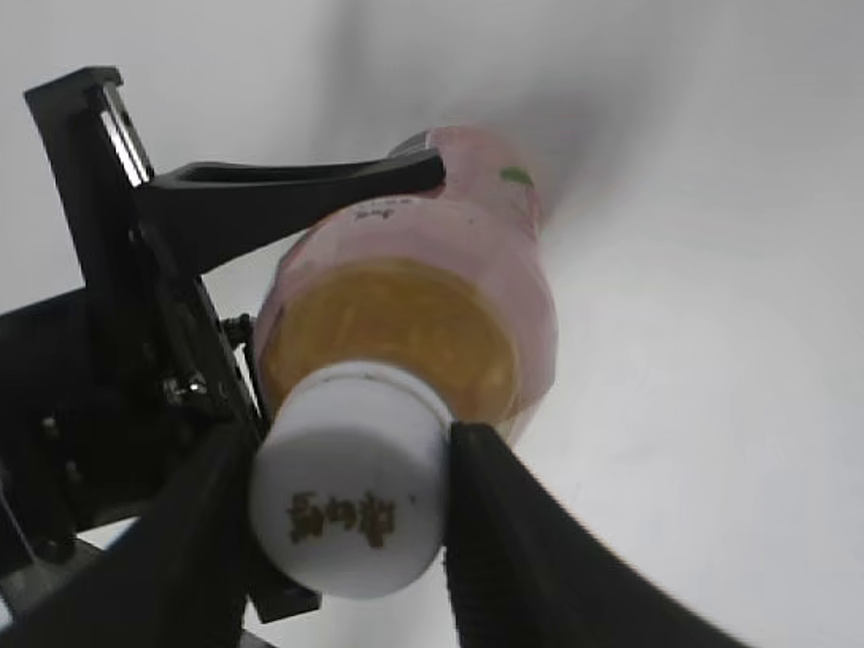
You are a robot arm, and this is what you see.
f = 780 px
how far the cap at (x=350, y=499) from gripper fingers
The gap from the gripper tips to the cap at (x=350, y=499) is around 0.016 m.
